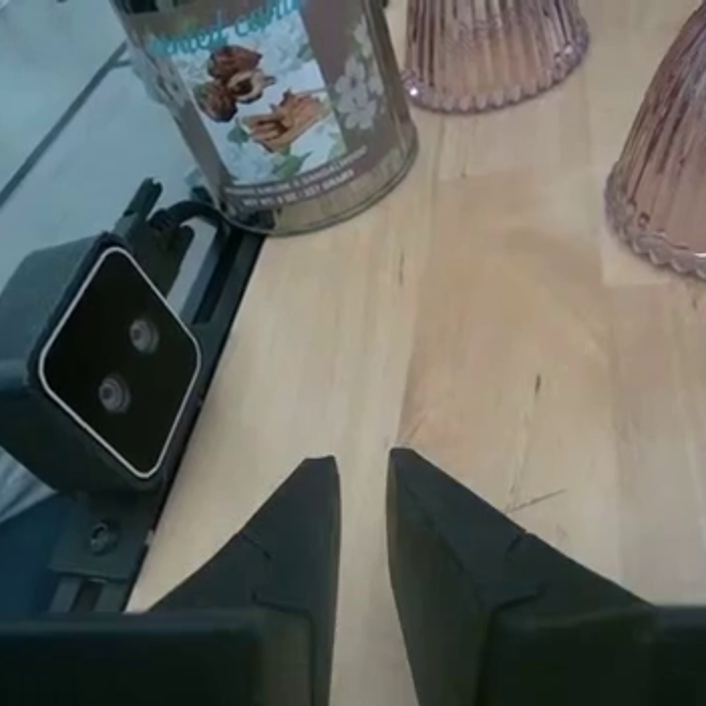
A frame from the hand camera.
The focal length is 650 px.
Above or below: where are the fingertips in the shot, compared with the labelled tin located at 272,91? Below
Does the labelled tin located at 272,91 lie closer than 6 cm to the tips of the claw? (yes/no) No
